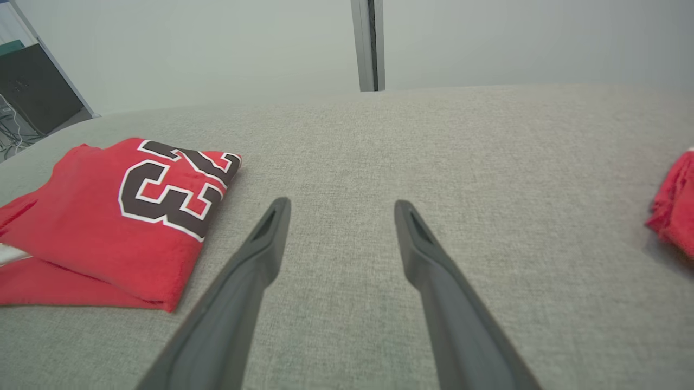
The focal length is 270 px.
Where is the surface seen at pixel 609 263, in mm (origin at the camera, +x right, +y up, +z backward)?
(149, -40, -144)

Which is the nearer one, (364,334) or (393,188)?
(364,334)

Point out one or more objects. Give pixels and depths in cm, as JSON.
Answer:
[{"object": "garment", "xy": [108, 216], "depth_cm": 17.7}]

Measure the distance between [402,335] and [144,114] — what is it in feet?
1.848

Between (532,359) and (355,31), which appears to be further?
(355,31)

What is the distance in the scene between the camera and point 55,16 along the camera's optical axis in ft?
2.219

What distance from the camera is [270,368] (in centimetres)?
13.2

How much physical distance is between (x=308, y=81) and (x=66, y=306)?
0.646 m

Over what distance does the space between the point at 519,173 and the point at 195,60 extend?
2.673 feet

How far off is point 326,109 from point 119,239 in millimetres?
258

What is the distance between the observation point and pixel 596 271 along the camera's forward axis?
5.58 inches

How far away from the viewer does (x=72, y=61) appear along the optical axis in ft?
2.528

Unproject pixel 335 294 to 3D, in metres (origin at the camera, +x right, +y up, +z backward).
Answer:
(-0.006, -0.059, -0.153)

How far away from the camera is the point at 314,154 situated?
0.259m

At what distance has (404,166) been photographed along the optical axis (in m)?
0.226

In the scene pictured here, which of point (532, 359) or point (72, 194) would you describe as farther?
point (72, 194)

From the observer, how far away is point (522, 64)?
0.578 m

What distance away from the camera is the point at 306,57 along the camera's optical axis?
0.656 meters
